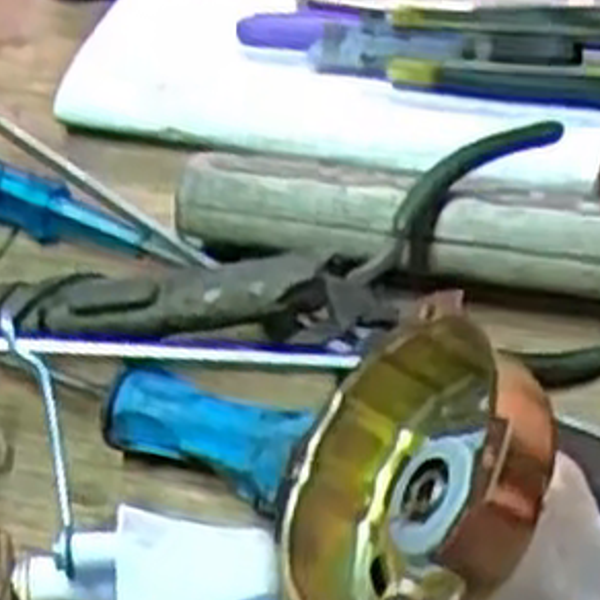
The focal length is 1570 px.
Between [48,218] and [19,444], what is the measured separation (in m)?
0.10

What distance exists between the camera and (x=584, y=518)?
0.40m

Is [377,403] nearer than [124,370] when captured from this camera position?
Yes

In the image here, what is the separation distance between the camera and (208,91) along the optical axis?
0.61 metres

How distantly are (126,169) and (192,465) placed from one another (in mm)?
156

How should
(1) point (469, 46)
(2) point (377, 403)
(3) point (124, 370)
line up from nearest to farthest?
(2) point (377, 403), (3) point (124, 370), (1) point (469, 46)

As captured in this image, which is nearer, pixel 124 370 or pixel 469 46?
pixel 124 370

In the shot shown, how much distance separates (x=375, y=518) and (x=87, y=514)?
0.10m

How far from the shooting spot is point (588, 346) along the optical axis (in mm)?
531

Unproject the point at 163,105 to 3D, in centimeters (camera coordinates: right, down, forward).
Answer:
(-5.3, -7.5, 60.7)

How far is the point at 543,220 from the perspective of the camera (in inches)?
20.00

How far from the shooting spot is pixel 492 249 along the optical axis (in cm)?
51.0

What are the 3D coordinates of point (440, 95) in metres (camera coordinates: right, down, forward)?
(0.054, -0.078, 0.598)

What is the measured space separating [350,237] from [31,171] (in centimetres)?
13.0

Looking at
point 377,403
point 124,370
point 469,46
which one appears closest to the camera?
point 377,403

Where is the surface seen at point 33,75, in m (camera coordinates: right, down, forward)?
(-0.108, -0.092, 0.642)

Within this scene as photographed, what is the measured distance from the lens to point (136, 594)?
392mm

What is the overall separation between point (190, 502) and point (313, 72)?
19.9cm

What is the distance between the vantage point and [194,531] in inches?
16.12

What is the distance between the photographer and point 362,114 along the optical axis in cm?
59.7

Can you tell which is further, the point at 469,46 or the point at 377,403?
the point at 469,46

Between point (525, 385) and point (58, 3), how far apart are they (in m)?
0.35

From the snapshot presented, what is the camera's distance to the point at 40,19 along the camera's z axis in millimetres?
666
